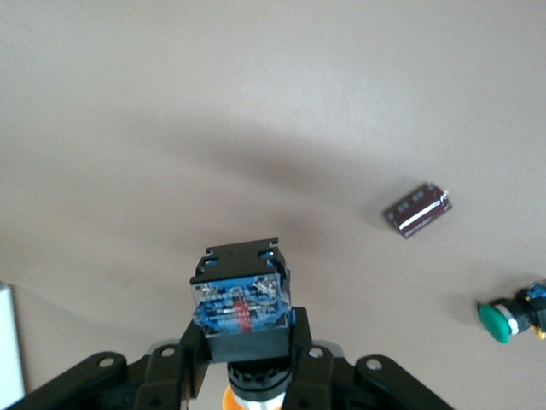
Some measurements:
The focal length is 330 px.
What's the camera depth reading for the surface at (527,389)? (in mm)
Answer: 358 mm or so.
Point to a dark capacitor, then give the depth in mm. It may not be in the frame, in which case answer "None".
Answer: (416,210), 298 mm
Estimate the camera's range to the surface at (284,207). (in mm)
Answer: Roughly 331 mm.
